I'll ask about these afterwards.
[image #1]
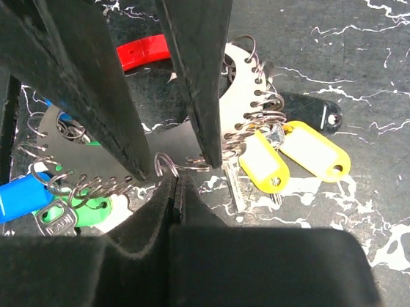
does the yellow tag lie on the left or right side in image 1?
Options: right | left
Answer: right
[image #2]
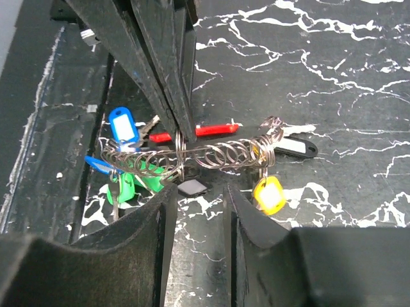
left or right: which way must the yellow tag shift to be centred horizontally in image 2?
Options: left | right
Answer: left
